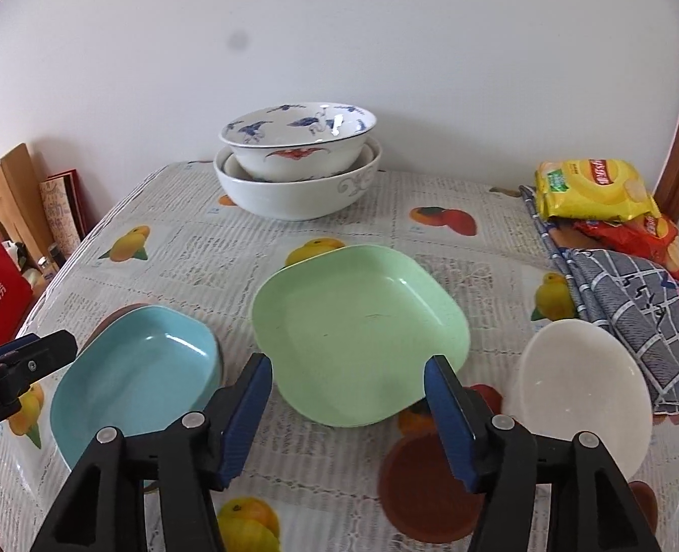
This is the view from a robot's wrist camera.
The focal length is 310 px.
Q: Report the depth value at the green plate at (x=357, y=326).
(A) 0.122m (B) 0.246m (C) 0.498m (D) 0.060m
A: (B)
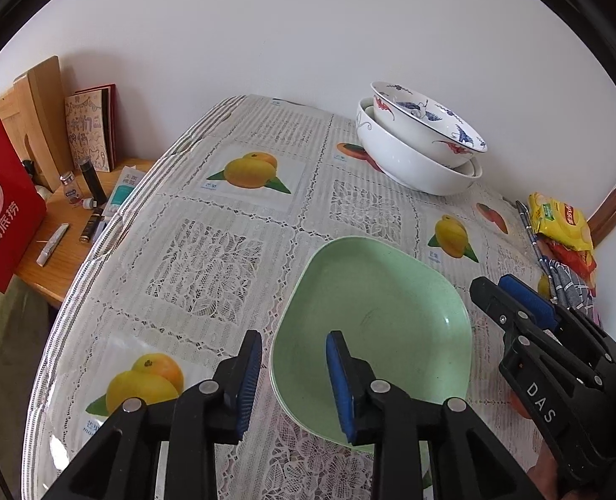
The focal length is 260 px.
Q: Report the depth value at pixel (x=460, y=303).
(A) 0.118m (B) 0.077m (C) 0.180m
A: (C)
